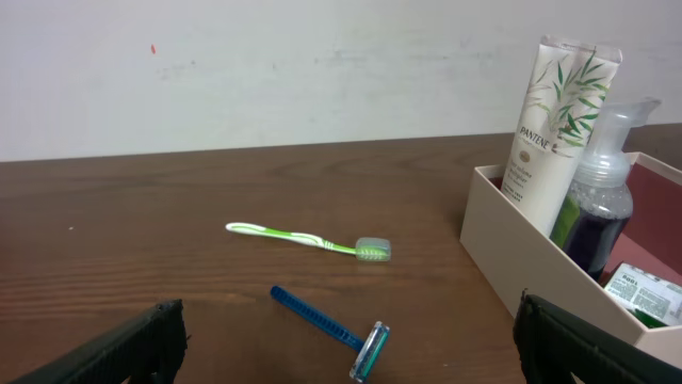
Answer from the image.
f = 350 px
Which border of the image, right or left, is farther from the white Pantene tube? Answer: left
To push the white Pantene tube off the farther of the photo's left and right edges, which side of it do I poke, left or right? Answer: right
